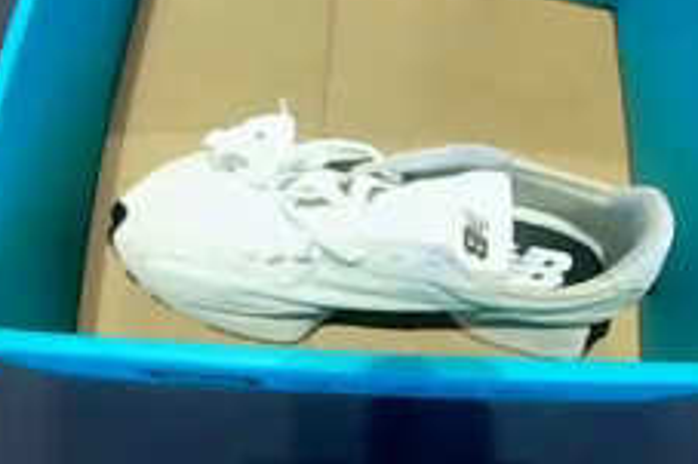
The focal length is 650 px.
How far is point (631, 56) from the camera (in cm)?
41.2
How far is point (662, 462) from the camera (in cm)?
38.8
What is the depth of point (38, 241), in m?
0.303
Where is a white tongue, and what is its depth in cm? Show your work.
Pixel: (459, 216)
Endpoints: (374, 198), (510, 225)
Apparent size = sqrt((510 - 374)^2 + (225 - 198)^2) = 139 px
Physical size ≈ 6.4 cm
Depth = focal length * physical size / apparent size = 650 * 6.4 / 139 = 29.9 cm
